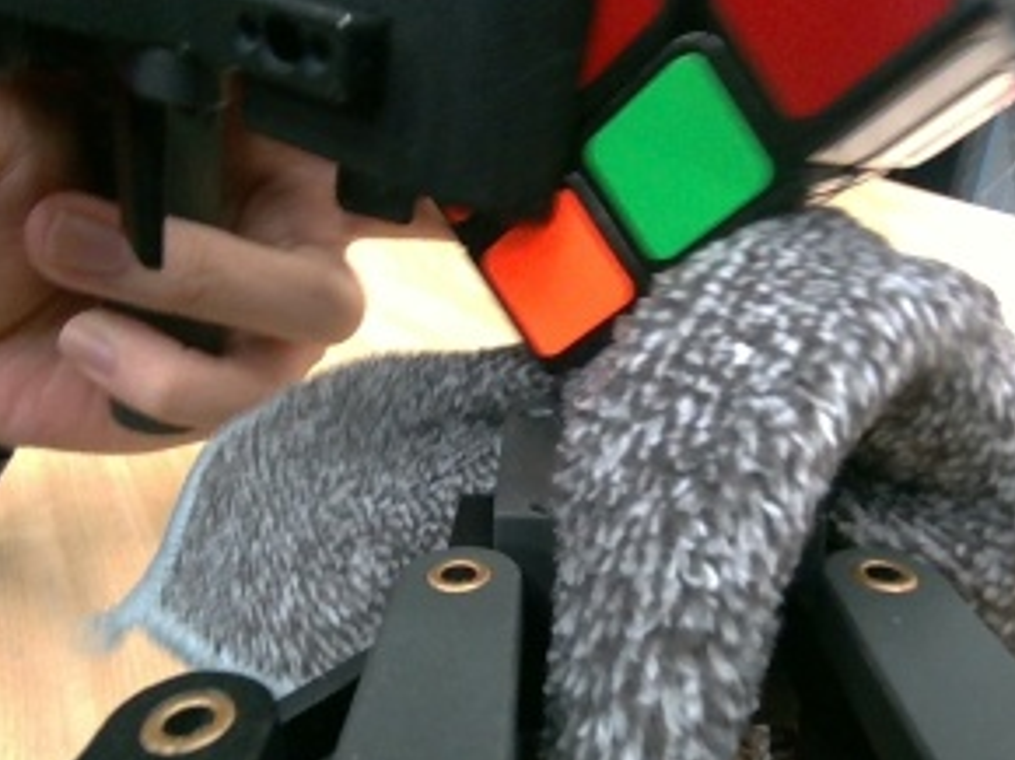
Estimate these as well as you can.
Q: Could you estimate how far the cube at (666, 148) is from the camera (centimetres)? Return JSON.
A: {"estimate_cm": 7}
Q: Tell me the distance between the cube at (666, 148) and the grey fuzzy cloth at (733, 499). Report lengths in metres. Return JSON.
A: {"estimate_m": 0.03}
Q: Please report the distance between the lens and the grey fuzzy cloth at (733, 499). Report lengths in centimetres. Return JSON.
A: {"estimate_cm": 6}
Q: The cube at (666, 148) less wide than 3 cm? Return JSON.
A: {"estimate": true}
